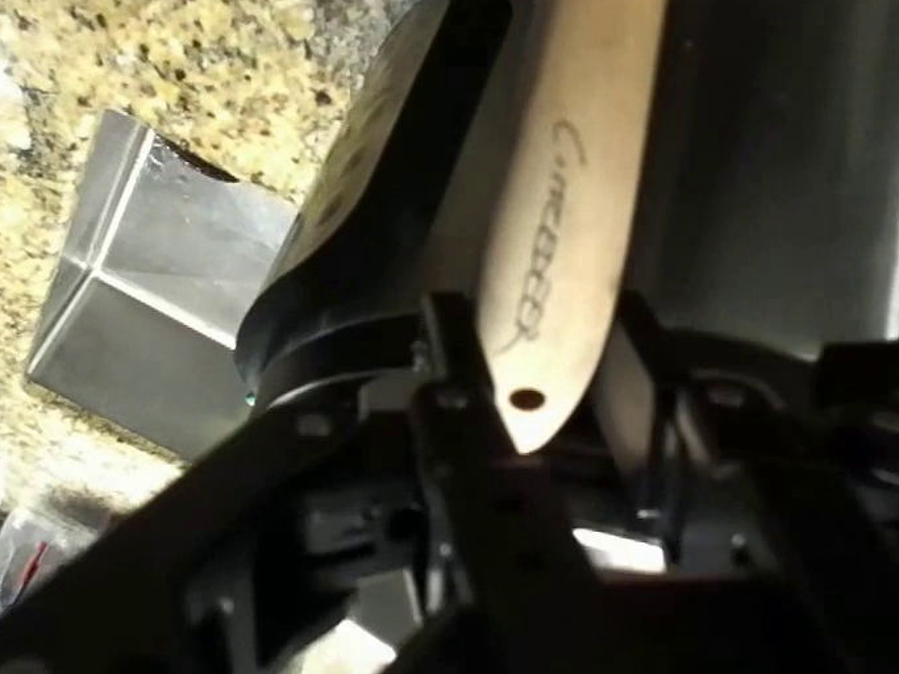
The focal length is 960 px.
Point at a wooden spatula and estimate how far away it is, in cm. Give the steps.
Location: (556, 249)
Edge pixels: (522, 106), (646, 130)
Size in pixels = √((646 - 522)² + (130 - 106)²) = 126 px
Real size ≈ 2.0 cm
Depth = focal length · real size / size in pixels = 960 · 2.0 / 126 = 15.2 cm
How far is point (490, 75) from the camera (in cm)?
25.6
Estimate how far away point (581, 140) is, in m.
0.145
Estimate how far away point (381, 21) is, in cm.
38.8
